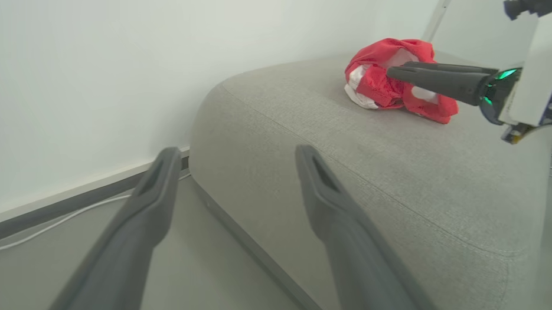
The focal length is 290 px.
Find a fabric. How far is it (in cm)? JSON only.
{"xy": [446, 185], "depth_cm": 35.7}
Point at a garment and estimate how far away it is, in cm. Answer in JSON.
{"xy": [375, 91], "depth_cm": 45.6}
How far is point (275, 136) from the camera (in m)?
0.463
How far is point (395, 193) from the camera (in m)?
0.360
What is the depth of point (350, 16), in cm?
100.8
